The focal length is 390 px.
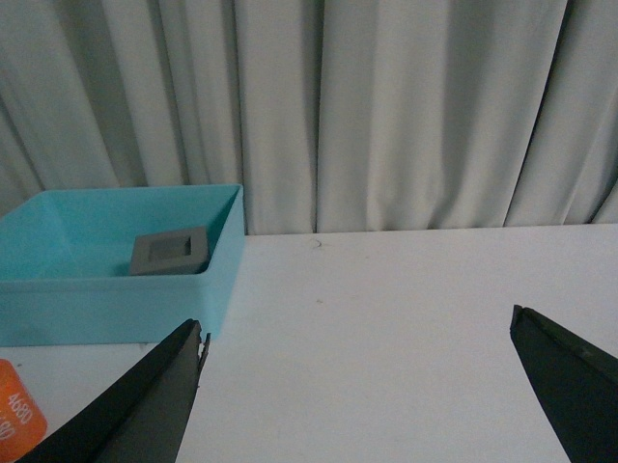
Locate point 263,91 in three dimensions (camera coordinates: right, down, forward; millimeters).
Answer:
(-62, -196, 516)

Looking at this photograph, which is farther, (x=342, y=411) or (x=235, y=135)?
(x=235, y=135)

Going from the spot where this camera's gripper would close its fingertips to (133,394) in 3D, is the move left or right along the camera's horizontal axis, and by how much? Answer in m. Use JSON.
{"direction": "left", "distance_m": 0.041}

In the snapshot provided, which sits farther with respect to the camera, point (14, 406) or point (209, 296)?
point (209, 296)

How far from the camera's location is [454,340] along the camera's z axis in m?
0.448

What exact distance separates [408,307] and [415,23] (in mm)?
365

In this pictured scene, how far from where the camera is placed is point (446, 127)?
575 millimetres

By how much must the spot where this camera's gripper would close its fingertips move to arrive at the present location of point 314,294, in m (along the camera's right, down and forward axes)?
(-0.001, 0.058, 0.426)

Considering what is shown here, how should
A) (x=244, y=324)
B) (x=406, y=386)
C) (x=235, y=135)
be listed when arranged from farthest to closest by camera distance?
(x=235, y=135) > (x=244, y=324) > (x=406, y=386)

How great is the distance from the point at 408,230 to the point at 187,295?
1.325 feet

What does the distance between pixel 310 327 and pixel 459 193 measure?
0.336m

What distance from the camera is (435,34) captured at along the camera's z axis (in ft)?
1.633

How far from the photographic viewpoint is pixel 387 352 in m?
0.437

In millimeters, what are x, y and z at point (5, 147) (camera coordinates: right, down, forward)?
(-452, -133, 567)

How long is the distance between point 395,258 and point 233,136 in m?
0.304

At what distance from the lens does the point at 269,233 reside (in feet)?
2.160

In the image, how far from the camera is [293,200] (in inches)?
24.60

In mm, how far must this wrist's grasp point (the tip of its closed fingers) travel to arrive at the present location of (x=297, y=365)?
346

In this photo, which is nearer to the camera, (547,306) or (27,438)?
(27,438)

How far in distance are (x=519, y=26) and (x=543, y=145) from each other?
0.593 ft

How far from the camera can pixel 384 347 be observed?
1.453 ft

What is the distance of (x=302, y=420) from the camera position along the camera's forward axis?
0.368 m

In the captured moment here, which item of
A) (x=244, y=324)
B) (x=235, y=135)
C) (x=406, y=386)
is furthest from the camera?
(x=235, y=135)

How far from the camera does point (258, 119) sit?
536 mm

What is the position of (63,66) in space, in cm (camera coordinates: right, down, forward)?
(-32.5, -22.5, 50.2)

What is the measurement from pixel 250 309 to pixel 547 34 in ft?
1.693

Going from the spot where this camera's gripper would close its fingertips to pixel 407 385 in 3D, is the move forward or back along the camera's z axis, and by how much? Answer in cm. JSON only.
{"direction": "forward", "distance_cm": 29.8}
